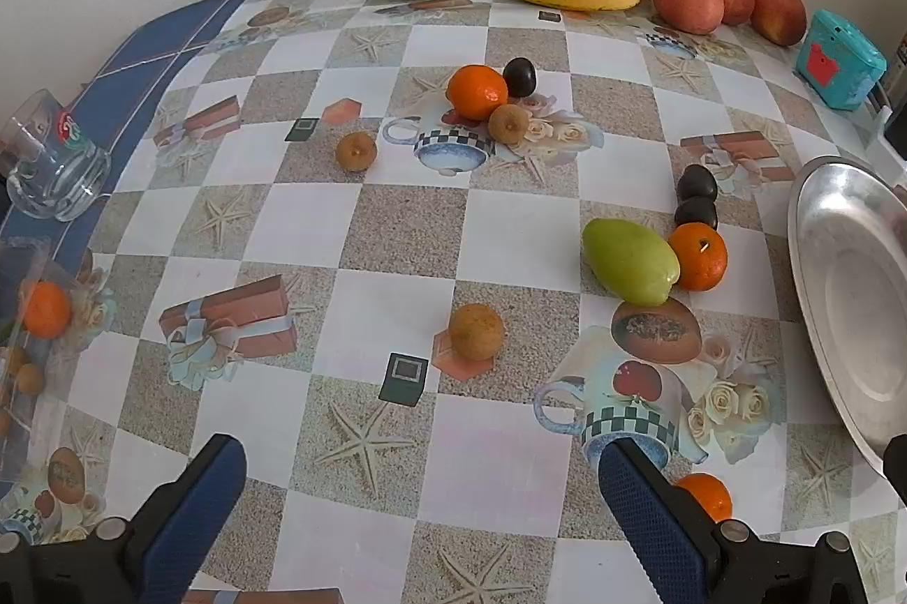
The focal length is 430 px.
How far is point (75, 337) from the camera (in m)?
0.257
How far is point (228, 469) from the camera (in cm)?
9.6
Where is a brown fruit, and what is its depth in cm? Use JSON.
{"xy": [475, 329], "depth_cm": 19.3}
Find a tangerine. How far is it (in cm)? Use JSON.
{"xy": [475, 90], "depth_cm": 24.5}
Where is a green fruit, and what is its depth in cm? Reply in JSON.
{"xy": [630, 257], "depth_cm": 18.5}
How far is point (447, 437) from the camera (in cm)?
19.7
